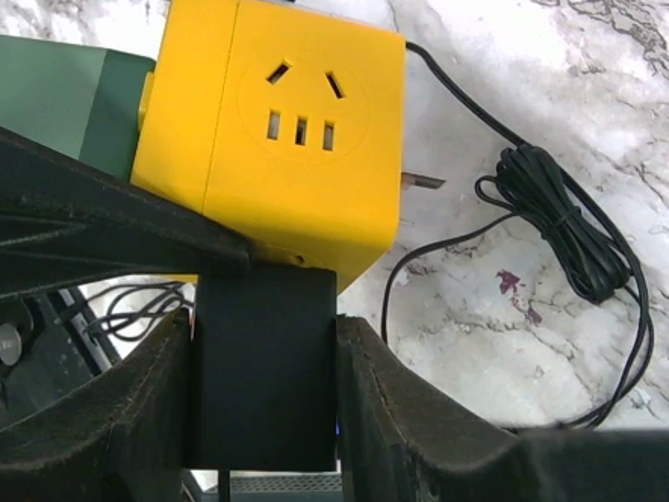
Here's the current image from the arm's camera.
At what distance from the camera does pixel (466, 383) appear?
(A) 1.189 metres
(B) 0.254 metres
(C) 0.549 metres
B
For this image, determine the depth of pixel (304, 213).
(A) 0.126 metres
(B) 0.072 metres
A
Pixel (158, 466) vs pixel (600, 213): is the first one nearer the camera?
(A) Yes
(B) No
A
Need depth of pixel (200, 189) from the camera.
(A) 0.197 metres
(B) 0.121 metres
B
